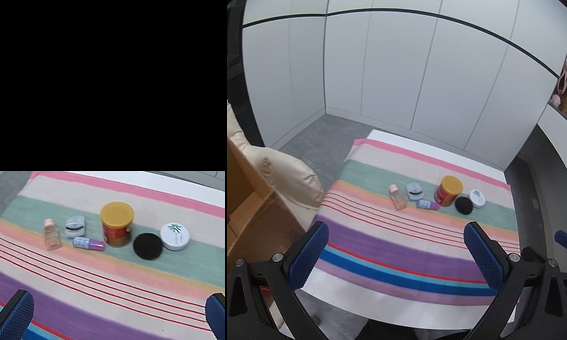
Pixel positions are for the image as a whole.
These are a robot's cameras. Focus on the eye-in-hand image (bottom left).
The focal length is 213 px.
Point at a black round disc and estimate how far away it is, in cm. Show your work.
Location: (148, 246)
Edge pixels: (133, 246), (163, 246)
Apparent size = 163 − 133 = 30 px
True size ≈ 5.4 cm
Depth = focal length × true size ÷ apparent size = 213 × 5.4 ÷ 30 = 38.3 cm
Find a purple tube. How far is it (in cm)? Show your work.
Location: (89, 243)
Edge pixels: (72, 240), (105, 246)
Apparent size = √((105 − 72)² + (246 − 240)²) = 34 px
True size ≈ 6.0 cm
Depth = focal length × true size ÷ apparent size = 213 × 6.0 ÷ 34 = 37.6 cm
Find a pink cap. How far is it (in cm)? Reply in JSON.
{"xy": [49, 222], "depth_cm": 40.4}
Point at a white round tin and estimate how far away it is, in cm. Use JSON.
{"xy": [174, 236], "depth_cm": 38.2}
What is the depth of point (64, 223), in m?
0.429
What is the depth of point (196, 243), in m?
0.391
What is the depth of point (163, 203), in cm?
45.9
